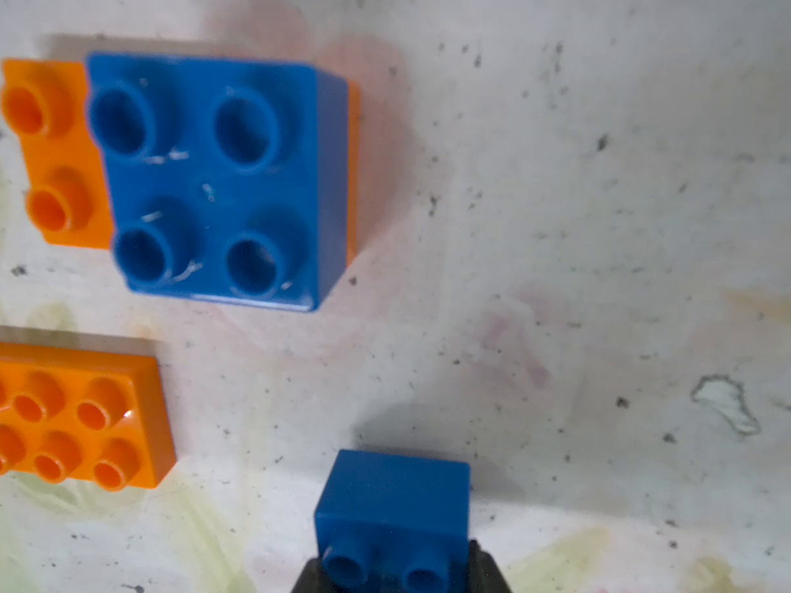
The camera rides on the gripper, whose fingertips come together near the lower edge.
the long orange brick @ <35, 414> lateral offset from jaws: Left 8.7 centimeters
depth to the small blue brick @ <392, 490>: 9.4 centimeters
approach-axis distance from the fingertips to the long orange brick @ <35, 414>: 2.2 centimeters
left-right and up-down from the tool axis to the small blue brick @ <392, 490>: Left 0.1 centimeters; up 1.7 centimeters
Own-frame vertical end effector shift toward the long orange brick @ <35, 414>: Up
